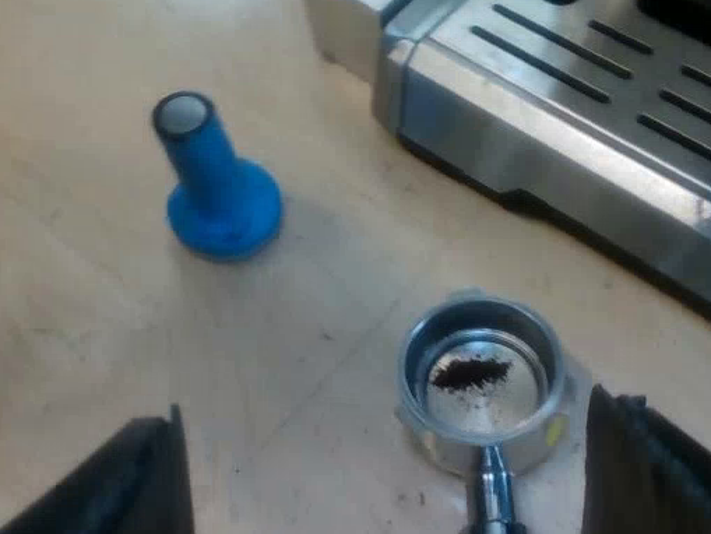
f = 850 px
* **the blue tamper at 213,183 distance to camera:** 34.6 cm
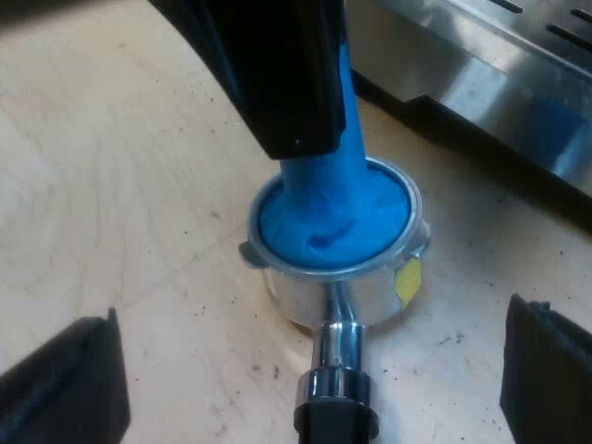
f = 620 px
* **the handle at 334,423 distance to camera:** 17.6 cm
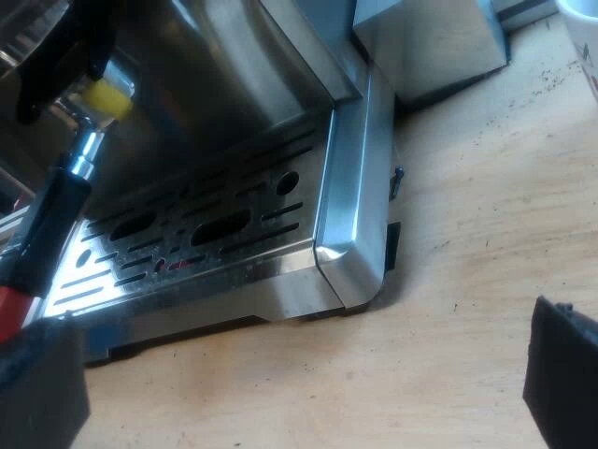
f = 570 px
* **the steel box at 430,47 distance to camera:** 38.4 cm
